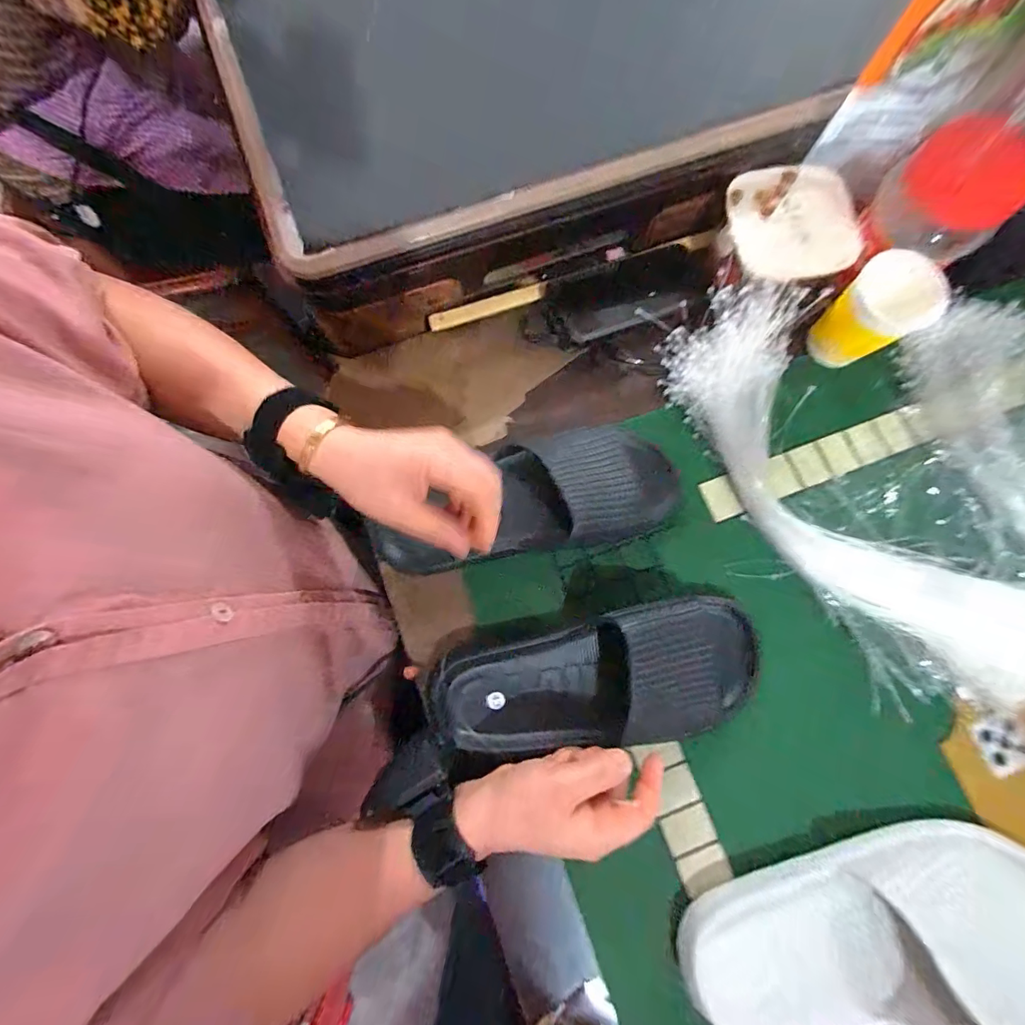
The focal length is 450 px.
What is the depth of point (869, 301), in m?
0.367
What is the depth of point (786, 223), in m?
0.401
